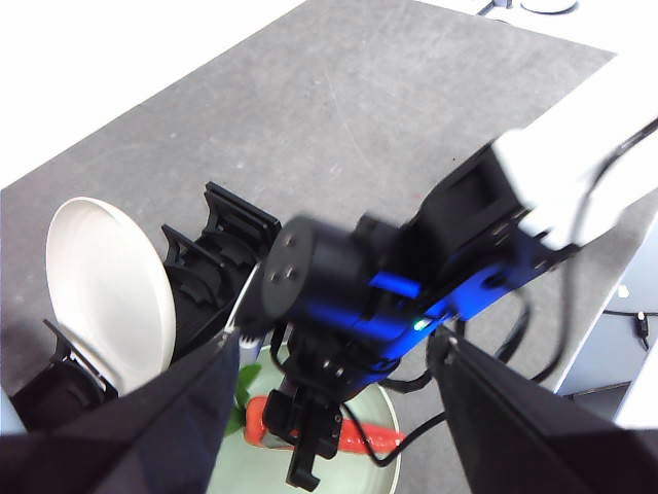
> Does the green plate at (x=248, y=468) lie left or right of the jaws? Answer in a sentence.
In the photo, the green plate at (x=248, y=468) is found to the left of the gripper.
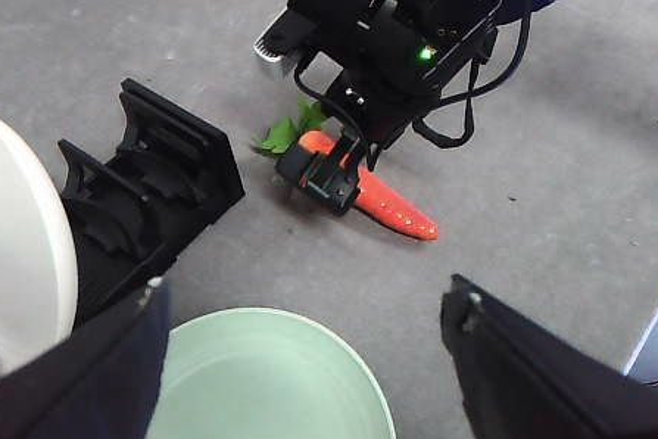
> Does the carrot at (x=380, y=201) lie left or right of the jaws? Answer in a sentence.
In the photo, the carrot at (x=380, y=201) is found to the right of the gripper.
